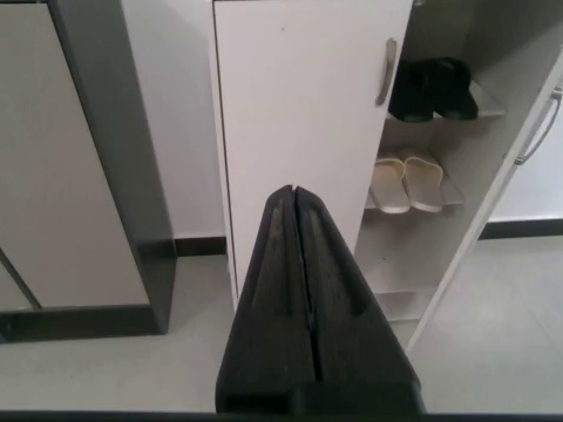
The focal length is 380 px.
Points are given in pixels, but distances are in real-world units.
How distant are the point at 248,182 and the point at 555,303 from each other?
0.905 meters

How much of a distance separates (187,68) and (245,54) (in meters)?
0.309

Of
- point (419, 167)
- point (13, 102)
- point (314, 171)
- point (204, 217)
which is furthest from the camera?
point (204, 217)

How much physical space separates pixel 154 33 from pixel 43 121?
0.959 ft

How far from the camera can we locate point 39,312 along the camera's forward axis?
32.31 inches

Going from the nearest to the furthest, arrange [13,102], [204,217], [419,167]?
[13,102], [419,167], [204,217]

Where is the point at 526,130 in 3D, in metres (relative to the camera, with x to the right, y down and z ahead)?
(0.375, -0.123, 0.605)

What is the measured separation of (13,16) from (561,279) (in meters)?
1.308

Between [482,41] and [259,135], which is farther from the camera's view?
[482,41]

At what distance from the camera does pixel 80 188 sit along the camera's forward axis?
0.588m

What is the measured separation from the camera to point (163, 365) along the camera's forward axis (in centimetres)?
84.4

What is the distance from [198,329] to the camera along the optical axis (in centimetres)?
91.0

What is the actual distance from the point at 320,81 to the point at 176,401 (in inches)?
27.21

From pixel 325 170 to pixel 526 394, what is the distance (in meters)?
0.690

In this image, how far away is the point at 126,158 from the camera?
65.0 centimetres

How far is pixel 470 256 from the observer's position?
1.098 metres

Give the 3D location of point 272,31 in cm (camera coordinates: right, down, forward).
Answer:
(-1.1, -21.9, 46.7)

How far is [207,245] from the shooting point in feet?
3.474

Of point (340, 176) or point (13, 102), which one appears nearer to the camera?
point (13, 102)

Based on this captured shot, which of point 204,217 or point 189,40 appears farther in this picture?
point 204,217

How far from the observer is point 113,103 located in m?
0.591

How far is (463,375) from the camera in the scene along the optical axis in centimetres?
86.6

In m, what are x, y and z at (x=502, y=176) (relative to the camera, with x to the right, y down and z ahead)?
(0.370, -0.058, 0.658)
